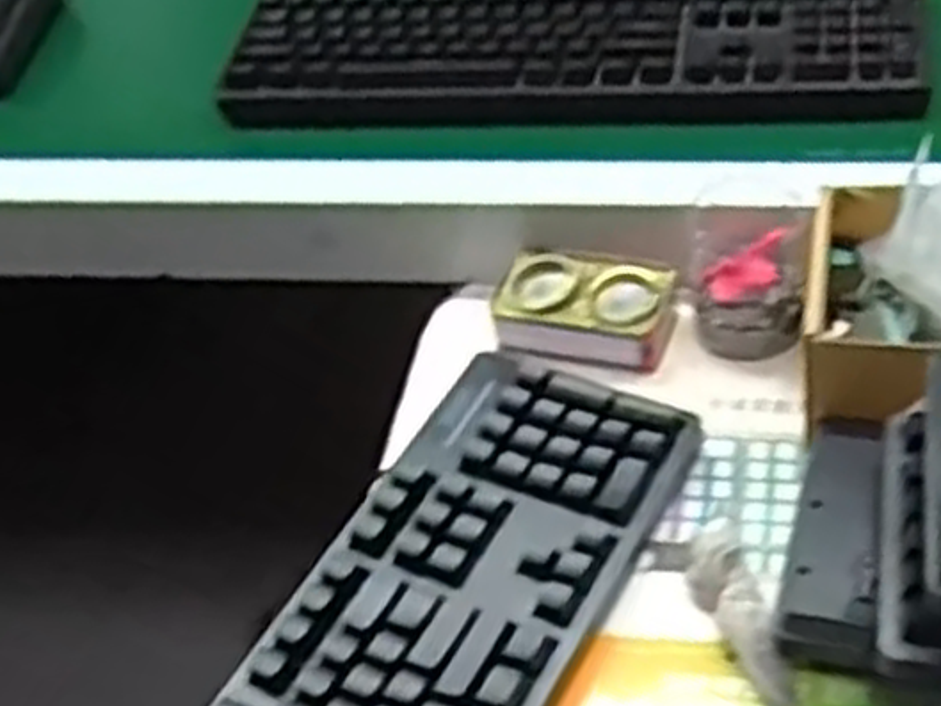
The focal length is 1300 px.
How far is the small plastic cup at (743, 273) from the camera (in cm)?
70.9
